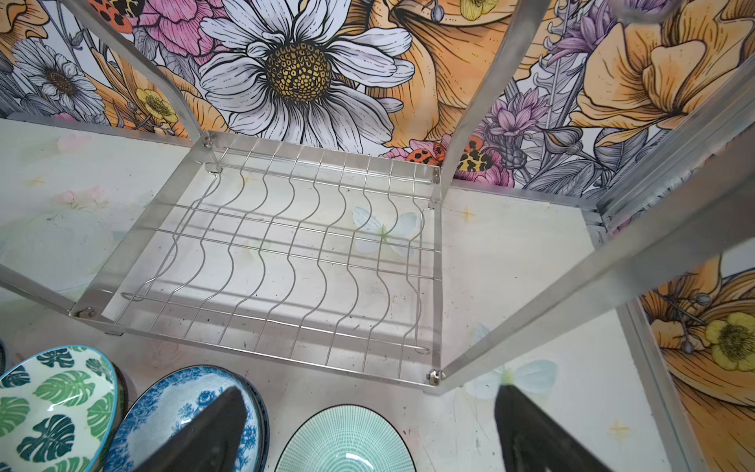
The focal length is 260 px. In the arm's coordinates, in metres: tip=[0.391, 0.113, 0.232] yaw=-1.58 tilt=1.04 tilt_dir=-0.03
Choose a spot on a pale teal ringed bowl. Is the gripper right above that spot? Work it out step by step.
Pale teal ringed bowl: at (347, 439)
Going straight down, the gripper lands at: (359, 419)
Error right in the image ≈ -0.010 m
Error up in the image ≈ -0.014 m
Image right, in the arm's axes = (cos(yaw), sin(yaw)) = (cos(-1.58), sin(-1.58)) = (-0.009, -1.000)
Image up, in the arm's axes = (-sin(yaw), cos(yaw)) = (1.000, -0.009)
Move = error right · image right + error up · image up = -0.010 · (-0.009, -1.000) + (-0.014) · (1.000, -0.009) = (-0.014, 0.010) m
Target = tip + move = (0.391, 0.113) + (-0.014, 0.010) = (0.377, 0.123) m
Length of the move = √((-0.014)² + 0.010²) = 0.017 m
Lined up (within 0.02 m)? 0.017 < 0.02, so yes
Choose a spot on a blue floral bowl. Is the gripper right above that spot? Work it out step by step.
Blue floral bowl: at (182, 394)
Going straight down, the gripper lands at: (359, 419)
Error right in the image ≈ -0.161 m
Error up in the image ≈ 0.020 m
Image right, in the arm's axes = (cos(yaw), sin(yaw)) = (cos(-1.58), sin(-1.58)) = (-0.009, -1.000)
Image up, in the arm's axes = (-sin(yaw), cos(yaw)) = (1.000, -0.009)
Move = error right · image right + error up · image up = -0.161 · (-0.009, -1.000) + 0.020 · (1.000, -0.009) = (0.021, 0.161) m
Target = tip + move = (0.391, 0.113) + (0.021, 0.161) = (0.412, 0.274) m
Length of the move = √(0.021² + 0.161²) = 0.162 m
Lined up (within 0.02 m)? 0.162 ≥ 0.02, so no
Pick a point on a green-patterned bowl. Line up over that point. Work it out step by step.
Green-patterned bowl: at (61, 392)
Going straight down, the gripper lands at: (359, 419)
Error right in the image ≈ -0.282 m
Error up in the image ≈ 0.022 m
Image right, in the arm's axes = (cos(yaw), sin(yaw)) = (cos(-1.58), sin(-1.58)) = (-0.009, -1.000)
Image up, in the arm's axes = (-sin(yaw), cos(yaw)) = (1.000, -0.009)
Move = error right · image right + error up · image up = -0.282 · (-0.009, -1.000) + 0.022 · (1.000, -0.009) = (0.025, 0.282) m
Target = tip + move = (0.391, 0.113) + (0.025, 0.282) = (0.416, 0.395) m
Length of the move = √(0.025² + 0.282²) = 0.283 m
Lined up already (within 0.02 m)? 0.283 ≥ 0.02, so no
